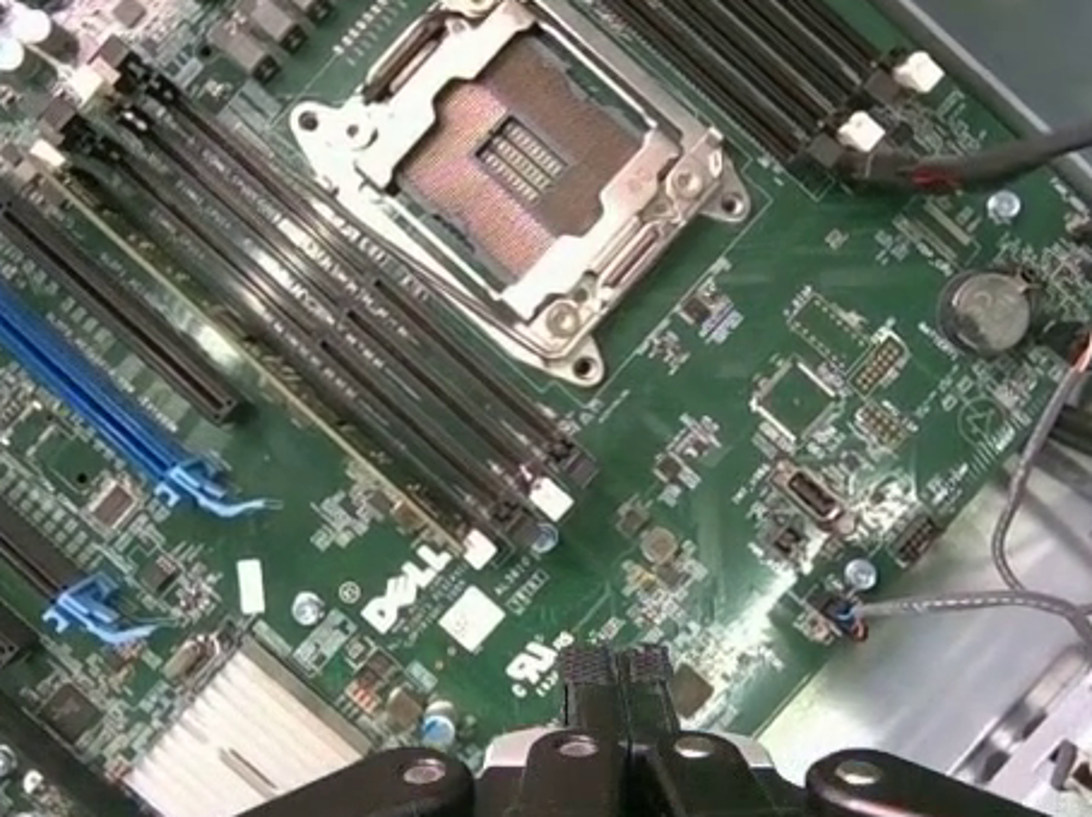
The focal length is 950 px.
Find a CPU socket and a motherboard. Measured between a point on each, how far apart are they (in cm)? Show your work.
CPU socket: at (508, 150), depth ≈ 24.0 cm
Motherboard: at (349, 299), depth ≈ 23.9 cm
Offset across the image ≈ 5.5 cm
Depth offset = 24.0 - 23.9 = 0.1 cm
Distance = √(offset across the image² + depth offset²) = √(5.5² + 0.1²) = 5.5 cm
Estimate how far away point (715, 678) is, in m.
0.243
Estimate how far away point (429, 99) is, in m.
0.236
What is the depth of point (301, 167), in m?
0.241
